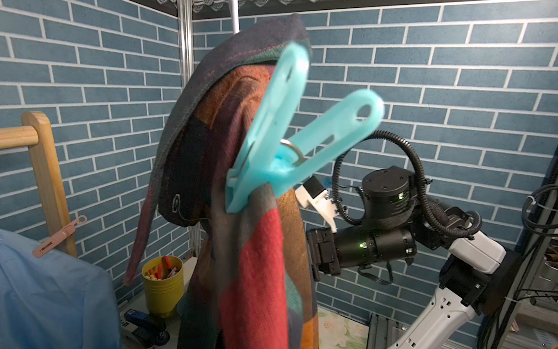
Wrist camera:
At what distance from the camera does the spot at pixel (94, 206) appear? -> 70.3 centimeters
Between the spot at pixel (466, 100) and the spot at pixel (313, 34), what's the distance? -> 40.8 centimeters
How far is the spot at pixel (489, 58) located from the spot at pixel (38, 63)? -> 96.9 centimeters
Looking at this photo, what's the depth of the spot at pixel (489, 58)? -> 61.5 centimeters
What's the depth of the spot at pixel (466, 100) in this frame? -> 65.1 centimeters
